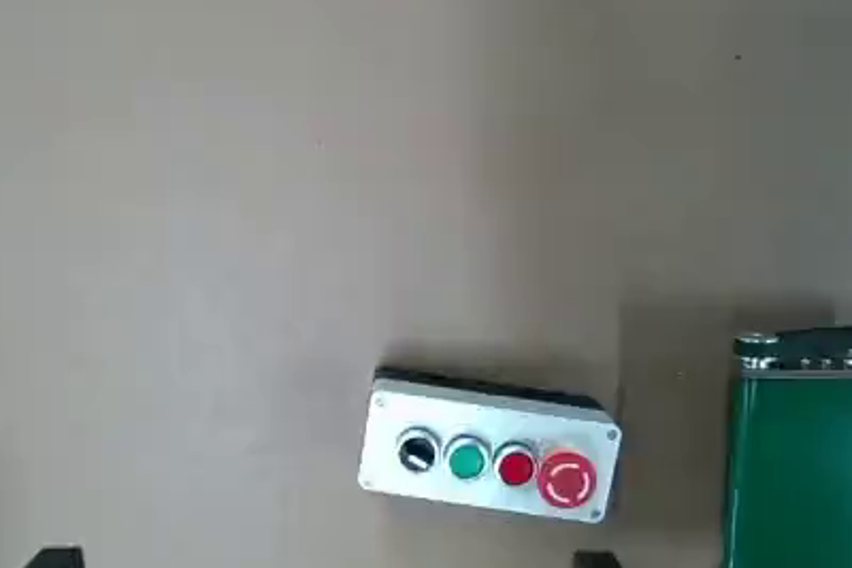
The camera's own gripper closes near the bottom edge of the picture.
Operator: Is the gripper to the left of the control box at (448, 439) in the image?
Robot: Yes
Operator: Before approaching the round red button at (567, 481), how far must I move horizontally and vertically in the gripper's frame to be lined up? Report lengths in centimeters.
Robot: It's 12.5 centimeters to the right and 11.8 centimeters down in the gripper's frame.
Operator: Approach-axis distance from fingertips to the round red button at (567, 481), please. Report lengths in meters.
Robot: 0.372 meters forward.
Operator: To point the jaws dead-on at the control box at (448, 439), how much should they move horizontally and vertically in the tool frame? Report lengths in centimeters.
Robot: Aligning the claw with the control box at (448, 439) in the gripper's frame takes 4.8 centimeters to the right and 9.5 centimeters down.
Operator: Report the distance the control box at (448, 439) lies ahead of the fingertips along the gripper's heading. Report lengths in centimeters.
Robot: The control box at (448, 439): 39.1 centimeters.
